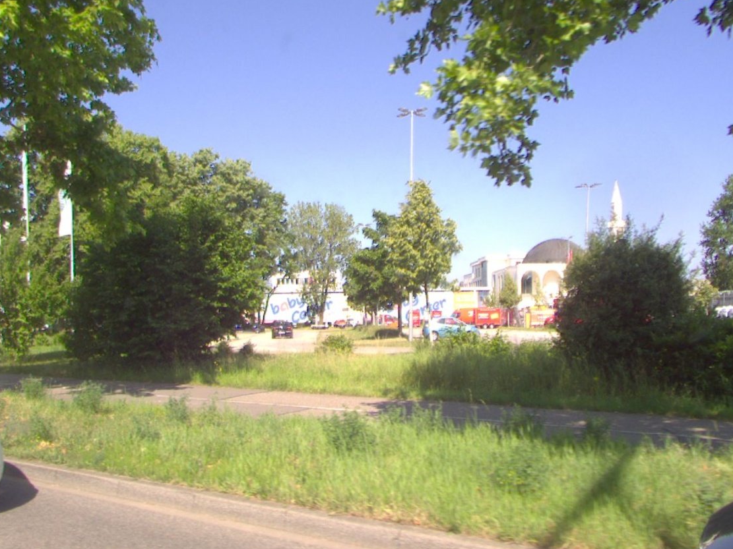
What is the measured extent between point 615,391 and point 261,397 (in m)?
7.10

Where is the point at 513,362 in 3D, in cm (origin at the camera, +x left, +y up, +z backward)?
(-324, -186, -1429)

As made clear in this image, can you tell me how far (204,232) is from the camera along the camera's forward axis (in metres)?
19.3

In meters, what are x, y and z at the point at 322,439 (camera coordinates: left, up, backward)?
(0.45, -1.64, -6.56)

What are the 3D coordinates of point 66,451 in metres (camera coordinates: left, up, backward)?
(3.32, -1.88, -6.94)

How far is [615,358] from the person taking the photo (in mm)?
13243

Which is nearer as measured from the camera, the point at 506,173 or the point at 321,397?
the point at 506,173

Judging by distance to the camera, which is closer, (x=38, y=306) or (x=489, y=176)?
(x=489, y=176)

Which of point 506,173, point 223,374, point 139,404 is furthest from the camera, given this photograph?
point 223,374

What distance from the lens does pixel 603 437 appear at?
23.3ft

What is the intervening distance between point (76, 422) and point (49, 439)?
133 centimetres

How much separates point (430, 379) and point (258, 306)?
289 inches

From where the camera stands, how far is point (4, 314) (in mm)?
23877

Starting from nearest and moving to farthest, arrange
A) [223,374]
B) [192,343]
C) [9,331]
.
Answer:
[223,374] < [192,343] < [9,331]

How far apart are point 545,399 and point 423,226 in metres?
11.7

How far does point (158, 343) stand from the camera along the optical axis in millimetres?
19667

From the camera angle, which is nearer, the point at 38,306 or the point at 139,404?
the point at 139,404

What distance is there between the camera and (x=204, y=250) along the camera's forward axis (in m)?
18.9

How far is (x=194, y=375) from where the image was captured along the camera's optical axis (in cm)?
1680

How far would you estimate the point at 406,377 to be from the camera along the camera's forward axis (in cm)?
1473

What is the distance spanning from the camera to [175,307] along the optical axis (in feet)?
62.3

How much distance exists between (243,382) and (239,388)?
0.49m

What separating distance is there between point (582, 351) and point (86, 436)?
9401mm
